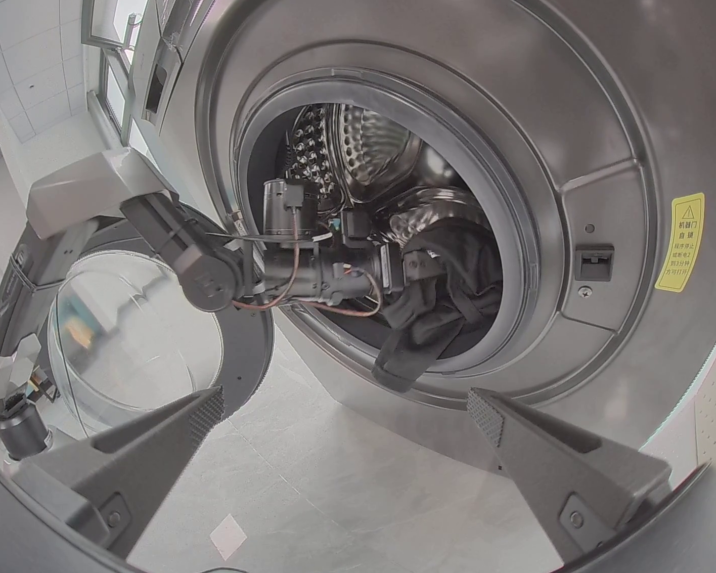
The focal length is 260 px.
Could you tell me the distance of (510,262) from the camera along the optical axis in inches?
5.91

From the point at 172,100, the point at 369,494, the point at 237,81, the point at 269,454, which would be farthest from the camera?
the point at 269,454

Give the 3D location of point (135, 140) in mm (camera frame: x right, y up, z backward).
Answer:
(-2584, 1647, -2137)

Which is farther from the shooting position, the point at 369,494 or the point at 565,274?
the point at 369,494

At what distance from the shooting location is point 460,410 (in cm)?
30.3

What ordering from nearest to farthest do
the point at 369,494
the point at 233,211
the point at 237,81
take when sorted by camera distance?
the point at 237,81 < the point at 233,211 < the point at 369,494

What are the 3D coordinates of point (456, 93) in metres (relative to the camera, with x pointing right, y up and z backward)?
(0.051, 0.095, -0.107)

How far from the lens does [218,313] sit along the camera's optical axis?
361mm

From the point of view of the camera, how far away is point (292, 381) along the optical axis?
79.9cm

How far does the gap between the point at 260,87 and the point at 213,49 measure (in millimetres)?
62

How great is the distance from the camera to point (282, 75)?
14.9 cm

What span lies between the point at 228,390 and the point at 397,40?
19.83 inches

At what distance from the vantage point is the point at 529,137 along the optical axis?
0.102 metres

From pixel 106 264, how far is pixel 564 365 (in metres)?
0.519

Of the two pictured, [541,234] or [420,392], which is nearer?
[541,234]

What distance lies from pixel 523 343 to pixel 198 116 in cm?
38.4

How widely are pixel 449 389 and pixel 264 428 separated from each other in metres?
0.599

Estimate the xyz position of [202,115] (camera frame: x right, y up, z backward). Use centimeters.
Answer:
(-16.9, 18.4, -22.0)

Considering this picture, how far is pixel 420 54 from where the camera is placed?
10.1 cm

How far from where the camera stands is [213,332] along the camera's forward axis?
1.208ft

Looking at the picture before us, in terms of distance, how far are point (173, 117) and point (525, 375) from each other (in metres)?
0.488

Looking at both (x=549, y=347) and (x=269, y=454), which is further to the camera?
(x=269, y=454)

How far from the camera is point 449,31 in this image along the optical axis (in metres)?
0.085
